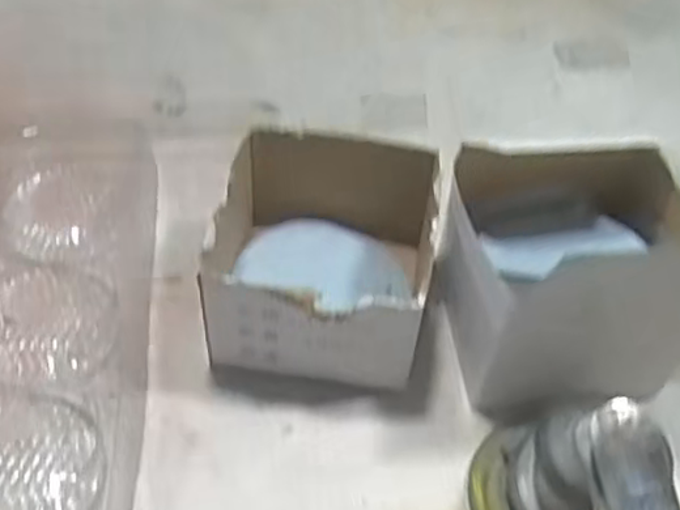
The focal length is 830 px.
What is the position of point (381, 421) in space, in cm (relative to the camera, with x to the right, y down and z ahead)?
(2.6, 10.7, 53.3)

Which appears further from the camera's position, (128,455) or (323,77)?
(323,77)

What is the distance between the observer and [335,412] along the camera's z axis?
536 mm

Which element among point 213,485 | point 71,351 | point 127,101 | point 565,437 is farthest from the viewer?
point 127,101

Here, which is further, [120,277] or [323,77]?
[323,77]

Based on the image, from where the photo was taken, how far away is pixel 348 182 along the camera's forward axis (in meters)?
0.590

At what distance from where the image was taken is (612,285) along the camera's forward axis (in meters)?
0.457

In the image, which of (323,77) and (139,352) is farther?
(323,77)

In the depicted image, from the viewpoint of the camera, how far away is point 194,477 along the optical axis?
50.4cm

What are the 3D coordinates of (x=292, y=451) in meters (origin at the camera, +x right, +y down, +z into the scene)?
(-0.030, 0.123, 0.514)

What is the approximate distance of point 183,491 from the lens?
0.498 m

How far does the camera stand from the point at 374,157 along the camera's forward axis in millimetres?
576

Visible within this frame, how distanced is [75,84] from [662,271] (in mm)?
527

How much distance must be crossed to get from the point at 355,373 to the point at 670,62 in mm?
573

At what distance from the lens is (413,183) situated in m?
0.577

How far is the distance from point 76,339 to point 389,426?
0.725 feet

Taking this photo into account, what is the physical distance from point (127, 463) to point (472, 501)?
8.35 inches

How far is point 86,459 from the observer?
0.506 m

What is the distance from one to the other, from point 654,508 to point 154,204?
0.417 metres

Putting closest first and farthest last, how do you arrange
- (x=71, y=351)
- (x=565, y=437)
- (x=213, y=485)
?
(x=565, y=437), (x=213, y=485), (x=71, y=351)

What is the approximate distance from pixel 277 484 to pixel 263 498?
12 mm

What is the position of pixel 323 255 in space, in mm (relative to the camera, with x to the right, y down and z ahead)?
(-12, 0, 605)

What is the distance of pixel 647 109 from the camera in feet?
2.630
